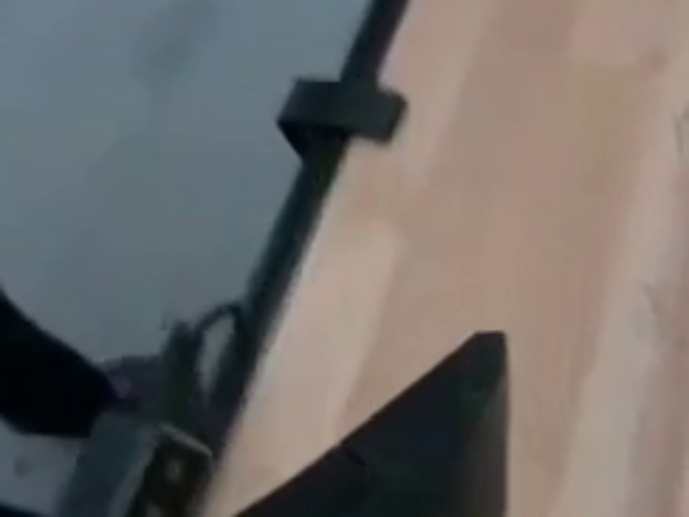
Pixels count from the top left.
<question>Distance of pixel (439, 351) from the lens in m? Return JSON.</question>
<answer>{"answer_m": 0.38}</answer>
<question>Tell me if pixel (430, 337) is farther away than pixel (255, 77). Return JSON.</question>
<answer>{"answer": false}</answer>
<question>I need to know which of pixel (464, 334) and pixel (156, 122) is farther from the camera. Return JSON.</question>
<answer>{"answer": "pixel (156, 122)"}</answer>
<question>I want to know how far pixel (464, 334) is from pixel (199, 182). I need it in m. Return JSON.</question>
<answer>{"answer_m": 1.14}</answer>
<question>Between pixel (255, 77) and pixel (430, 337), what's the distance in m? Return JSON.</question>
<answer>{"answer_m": 1.21}</answer>
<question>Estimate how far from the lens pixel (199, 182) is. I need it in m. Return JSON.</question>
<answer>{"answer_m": 1.48}</answer>
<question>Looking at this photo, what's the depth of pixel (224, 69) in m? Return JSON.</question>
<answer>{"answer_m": 1.57}</answer>
